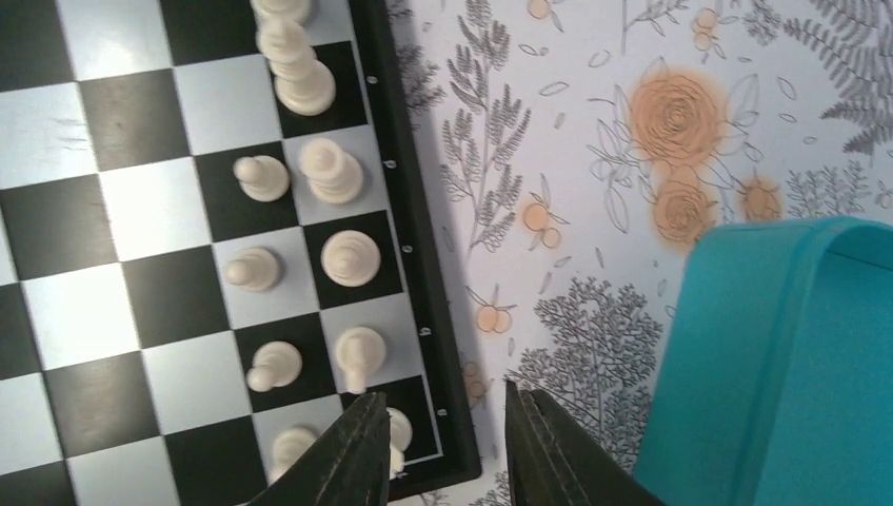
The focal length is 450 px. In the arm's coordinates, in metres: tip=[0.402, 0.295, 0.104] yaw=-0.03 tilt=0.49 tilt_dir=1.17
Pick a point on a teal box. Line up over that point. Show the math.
Teal box: pixel (770, 426)
Spot straight below the gripper: (422, 349)
Offset right in the picture: about 0.106 m
Offset up in the picture: about -0.021 m
Picture right, in the arm's axes = (cos(yaw), sin(yaw)) = (cos(-0.03), sin(-0.03)) = (1.000, -0.030)
Picture up, in the arm's axes = (-sin(yaw), cos(yaw)) = (0.030, 1.000)
Move = offset right * picture right + offset up * picture up = 0.106 * (1.000, -0.030) + (-0.021) * (0.030, 1.000) = (0.105, -0.024) m
Target = tip + move = (0.402, 0.295) + (0.105, -0.024) = (0.507, 0.271) m
Length of the move = sqrt(0.105^2 + (-0.024)^2) = 0.108 m
Lined up before moving (within 0.02 m)? 0.108 >= 0.02, so no
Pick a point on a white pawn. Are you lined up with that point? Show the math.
White pawn: pixel (277, 364)
Spot straight below the gripper: (422, 349)
Offset right in the picture: about -0.051 m
Offset up in the picture: about -0.003 m
Picture right, in the arm's axes = (cos(yaw), sin(yaw)) = (cos(-0.03), sin(-0.03)) = (1.000, -0.030)
Picture up, in the arm's axes = (-sin(yaw), cos(yaw)) = (0.030, 1.000)
Move = offset right * picture right + offset up * picture up = -0.051 * (1.000, -0.030) + (-0.003) * (0.030, 1.000) = (-0.051, -0.001) m
Target = tip + move = (0.402, 0.295) + (-0.051, -0.001) = (0.351, 0.294) m
Length of the move = sqrt((-0.051)^2 + (-0.001)^2) = 0.051 m
Lined up (within 0.02 m)? 0.051 >= 0.02, so no
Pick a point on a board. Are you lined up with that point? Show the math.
Board: pixel (140, 104)
Spot straight below the gripper: (422, 349)
Offset right in the picture: about -0.098 m
Offset up in the picture: about 0.089 m
Picture right, in the arm's axes = (cos(yaw), sin(yaw)) = (cos(-0.03), sin(-0.03)) = (1.000, -0.030)
Picture up, in the arm's axes = (-sin(yaw), cos(yaw)) = (0.030, 1.000)
Move = offset right * picture right + offset up * picture up = -0.098 * (1.000, -0.030) + 0.089 * (0.030, 1.000) = (-0.095, 0.092) m
Target = tip + move = (0.402, 0.295) + (-0.095, 0.092) = (0.307, 0.387) m
Length of the move = sqrt((-0.095)^2 + 0.092^2) = 0.132 m
Lined up (within 0.02 m)? 0.132 >= 0.02, so no
